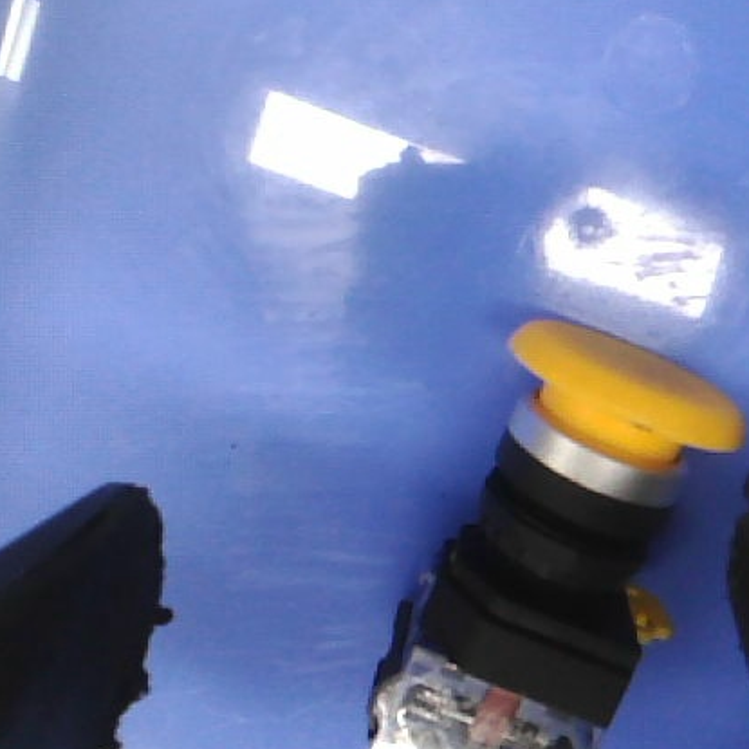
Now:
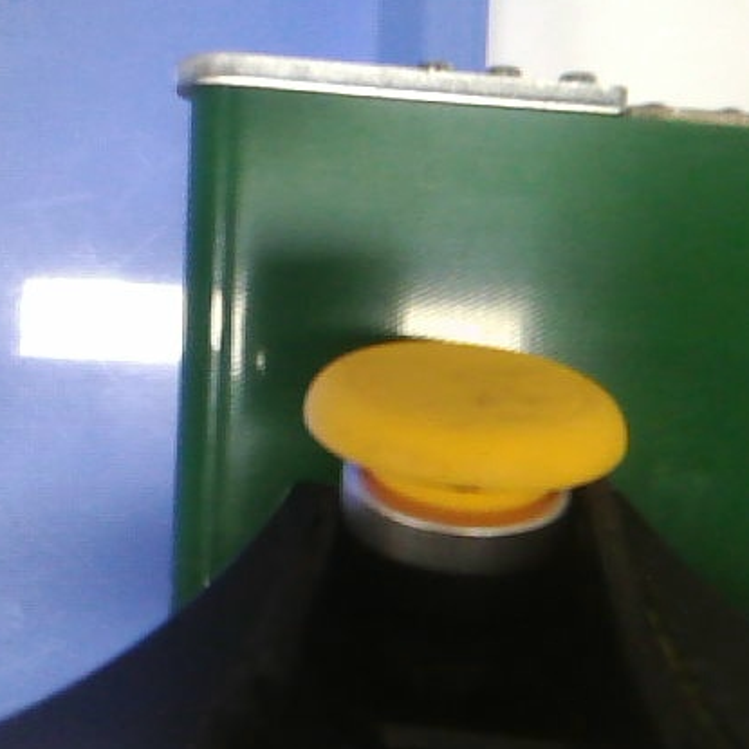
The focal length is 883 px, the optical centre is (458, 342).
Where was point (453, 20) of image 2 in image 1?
out of view
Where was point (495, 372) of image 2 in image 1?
moved
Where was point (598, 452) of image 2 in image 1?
moved
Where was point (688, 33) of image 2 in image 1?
out of view
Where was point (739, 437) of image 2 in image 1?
out of view
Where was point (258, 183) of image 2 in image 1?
out of view
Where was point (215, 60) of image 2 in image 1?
out of view
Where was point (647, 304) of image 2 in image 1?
out of view
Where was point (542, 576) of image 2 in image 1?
moved
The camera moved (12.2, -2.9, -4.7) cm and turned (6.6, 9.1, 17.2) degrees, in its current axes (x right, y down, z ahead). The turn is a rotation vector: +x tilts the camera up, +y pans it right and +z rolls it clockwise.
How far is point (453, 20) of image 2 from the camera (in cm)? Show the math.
In image 1: out of view, so can't triangulate
Estimated depth ≈ 20.0 cm
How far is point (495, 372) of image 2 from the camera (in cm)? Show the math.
In image 1: it moved, so can't triangulate
Estimated depth ≈ 12.6 cm
